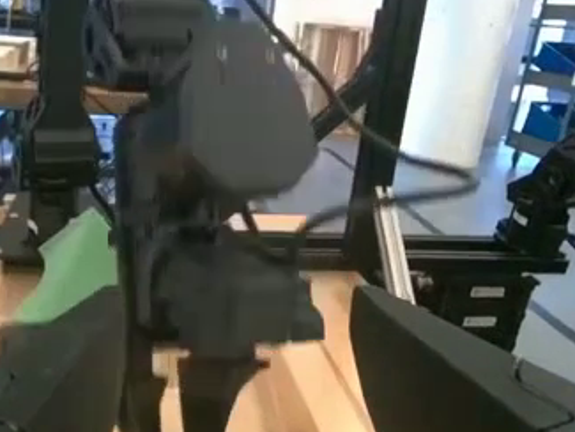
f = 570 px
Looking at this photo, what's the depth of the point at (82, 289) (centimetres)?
roughly 51 cm
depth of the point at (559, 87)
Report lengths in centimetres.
roughly 431 cm
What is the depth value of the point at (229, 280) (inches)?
roughly 10 in
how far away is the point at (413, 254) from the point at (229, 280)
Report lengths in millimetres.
roughly 501 mm
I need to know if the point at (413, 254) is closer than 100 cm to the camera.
yes
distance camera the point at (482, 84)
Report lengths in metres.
roughly 4.12 m
